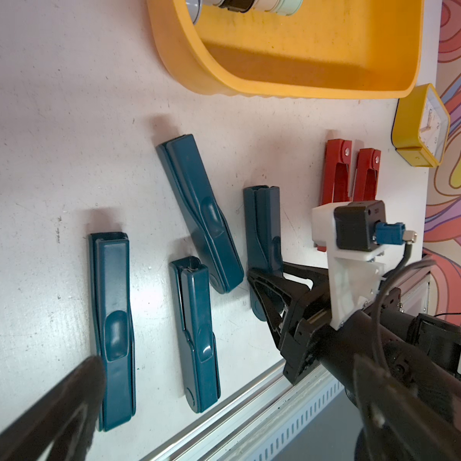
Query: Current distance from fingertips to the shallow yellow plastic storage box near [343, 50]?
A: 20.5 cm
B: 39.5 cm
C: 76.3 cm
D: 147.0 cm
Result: B
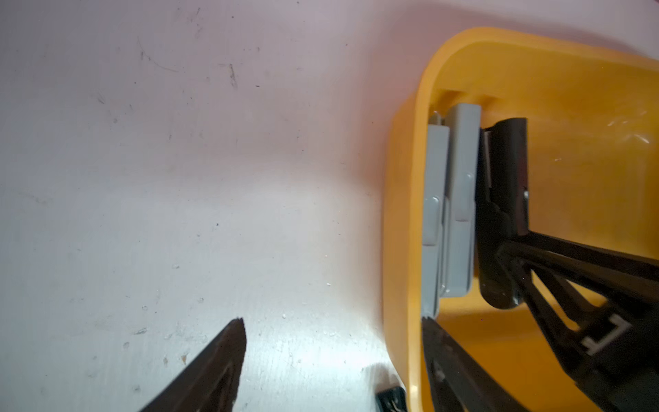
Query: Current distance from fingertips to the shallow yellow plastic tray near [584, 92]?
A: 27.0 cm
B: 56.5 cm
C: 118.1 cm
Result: A
